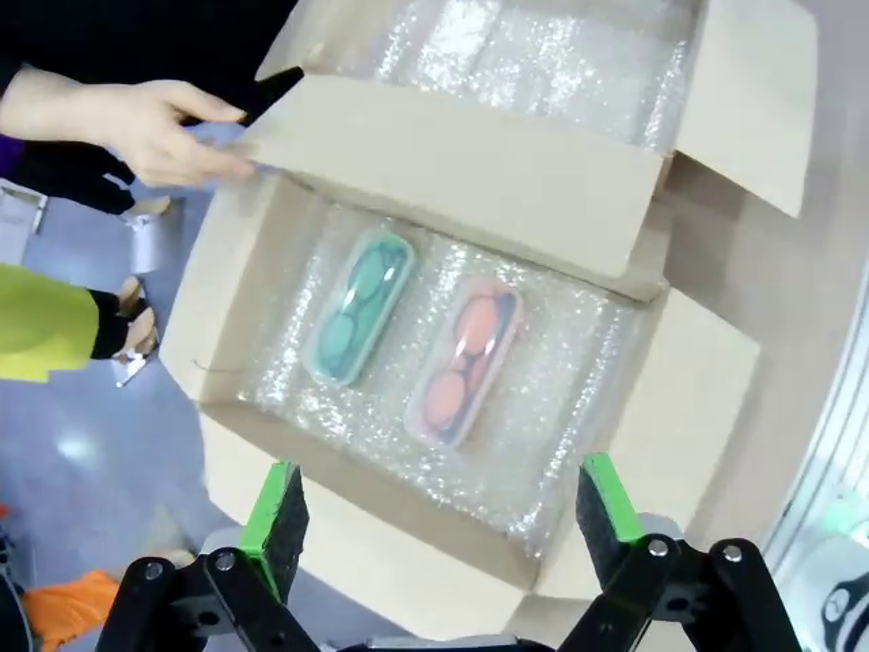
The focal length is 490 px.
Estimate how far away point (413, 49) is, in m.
0.488
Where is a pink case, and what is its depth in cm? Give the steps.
Position in the image: (466, 359)
Endpoints: (427, 442), (500, 282)
Apparent size = √((500 − 427)² + (442 − 282)²) = 176 px
True size ≈ 16.8 cm
Distance from the camera = focal length × true size ÷ apparent size = 490 × 16.8 ÷ 176 = 46.8 cm
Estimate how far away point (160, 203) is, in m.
1.813
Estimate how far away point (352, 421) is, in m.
0.496
